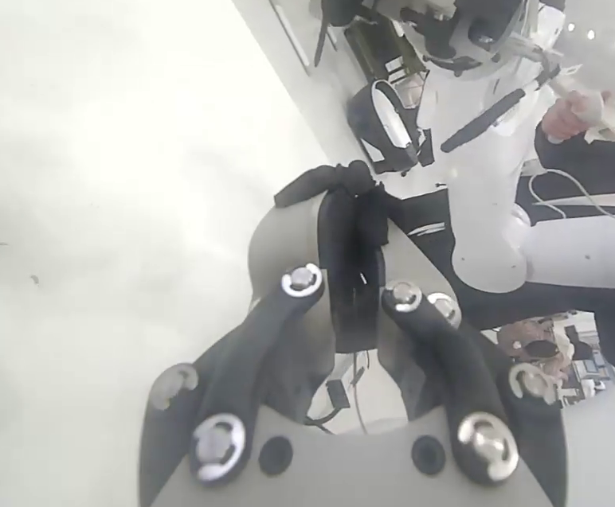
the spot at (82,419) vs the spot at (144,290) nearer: The spot at (82,419).
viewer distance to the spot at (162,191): 41cm.
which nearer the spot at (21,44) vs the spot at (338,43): The spot at (21,44).
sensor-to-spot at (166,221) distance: 41cm.
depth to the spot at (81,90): 36cm.
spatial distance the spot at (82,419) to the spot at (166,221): 18cm.
